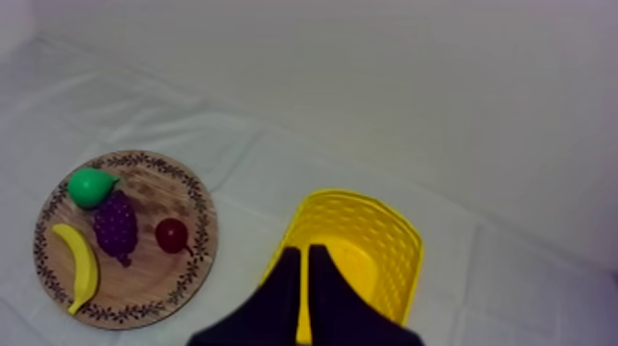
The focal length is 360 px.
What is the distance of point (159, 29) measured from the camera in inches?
24.69

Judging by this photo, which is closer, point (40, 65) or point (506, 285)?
point (506, 285)

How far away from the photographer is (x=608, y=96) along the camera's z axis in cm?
43.0

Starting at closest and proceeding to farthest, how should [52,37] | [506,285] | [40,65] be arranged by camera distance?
[506,285]
[40,65]
[52,37]

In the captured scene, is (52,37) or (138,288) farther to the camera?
(52,37)

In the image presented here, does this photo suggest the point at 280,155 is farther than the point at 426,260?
Yes

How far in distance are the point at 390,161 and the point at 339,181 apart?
0.108 m

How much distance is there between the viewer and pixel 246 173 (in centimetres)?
59.7

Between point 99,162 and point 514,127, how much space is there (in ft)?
2.314

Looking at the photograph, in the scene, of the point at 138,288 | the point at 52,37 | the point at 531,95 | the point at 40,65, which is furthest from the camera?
the point at 52,37

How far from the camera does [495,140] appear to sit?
0.558 meters

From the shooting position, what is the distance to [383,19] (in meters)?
0.499

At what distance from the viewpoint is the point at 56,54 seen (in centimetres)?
68.0

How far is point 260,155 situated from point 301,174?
8.0 cm

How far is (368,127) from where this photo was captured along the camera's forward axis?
63.1 cm

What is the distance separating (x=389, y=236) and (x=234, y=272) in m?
0.230

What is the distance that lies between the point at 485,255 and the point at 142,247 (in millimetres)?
579

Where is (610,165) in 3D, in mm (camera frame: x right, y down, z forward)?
(535, -16, 497)

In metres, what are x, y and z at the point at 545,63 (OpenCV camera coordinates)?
(0.346, -0.169, 0.447)

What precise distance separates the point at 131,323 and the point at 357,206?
354mm

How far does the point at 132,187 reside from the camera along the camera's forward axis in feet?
1.732

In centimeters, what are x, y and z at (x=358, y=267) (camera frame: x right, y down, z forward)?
(6.0, 14.2, 53.3)

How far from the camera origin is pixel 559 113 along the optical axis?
1.588ft
